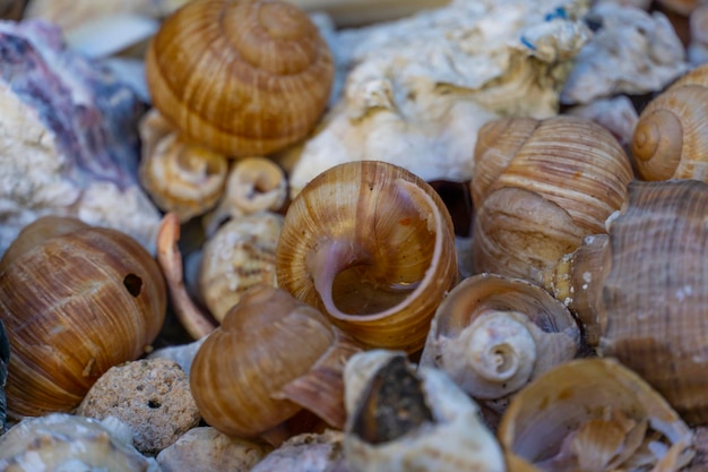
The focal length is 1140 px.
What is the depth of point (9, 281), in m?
0.24
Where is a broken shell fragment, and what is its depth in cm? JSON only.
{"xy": [499, 335], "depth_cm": 19.6}
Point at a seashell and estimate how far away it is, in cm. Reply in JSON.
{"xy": [369, 251], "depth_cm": 22.0}
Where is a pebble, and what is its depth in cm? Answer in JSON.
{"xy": [145, 402], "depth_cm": 22.2}
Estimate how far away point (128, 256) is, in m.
0.25
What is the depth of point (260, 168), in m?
0.29
